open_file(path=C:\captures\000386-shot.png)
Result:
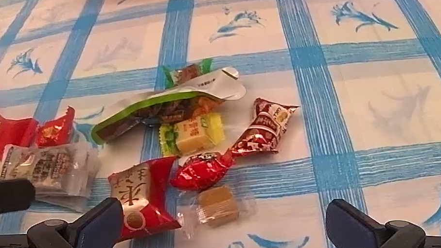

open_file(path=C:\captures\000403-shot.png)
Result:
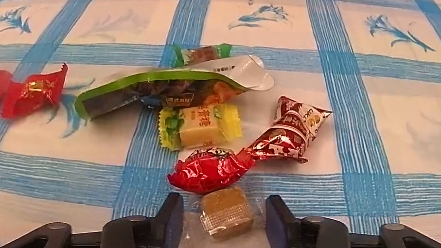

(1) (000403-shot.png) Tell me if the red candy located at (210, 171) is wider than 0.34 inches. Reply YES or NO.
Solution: YES
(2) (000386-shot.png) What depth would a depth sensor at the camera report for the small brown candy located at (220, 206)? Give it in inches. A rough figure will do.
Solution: 8 inches, roughly.
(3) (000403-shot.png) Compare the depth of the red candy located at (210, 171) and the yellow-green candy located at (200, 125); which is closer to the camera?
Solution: The red candy sits closer.
